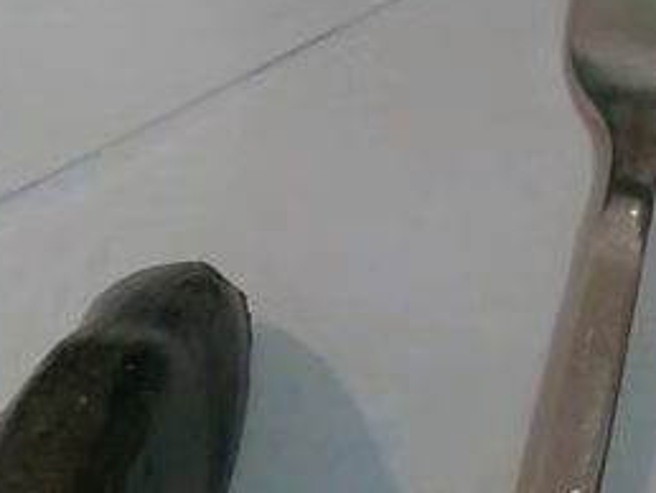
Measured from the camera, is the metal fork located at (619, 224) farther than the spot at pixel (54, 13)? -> no
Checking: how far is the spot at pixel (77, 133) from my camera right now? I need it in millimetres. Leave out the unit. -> 129
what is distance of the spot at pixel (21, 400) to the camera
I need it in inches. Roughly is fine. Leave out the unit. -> 3
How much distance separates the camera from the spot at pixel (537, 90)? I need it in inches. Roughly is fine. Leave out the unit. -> 5
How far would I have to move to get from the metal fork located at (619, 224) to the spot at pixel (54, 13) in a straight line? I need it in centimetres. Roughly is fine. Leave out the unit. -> 8
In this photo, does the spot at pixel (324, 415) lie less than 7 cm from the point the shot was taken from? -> no
